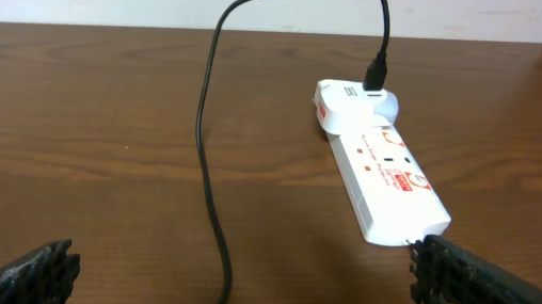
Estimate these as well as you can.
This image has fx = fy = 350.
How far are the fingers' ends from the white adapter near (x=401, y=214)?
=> 19.9 centimeters
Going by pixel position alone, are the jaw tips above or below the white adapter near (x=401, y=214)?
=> below
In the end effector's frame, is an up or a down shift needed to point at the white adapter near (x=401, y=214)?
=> down
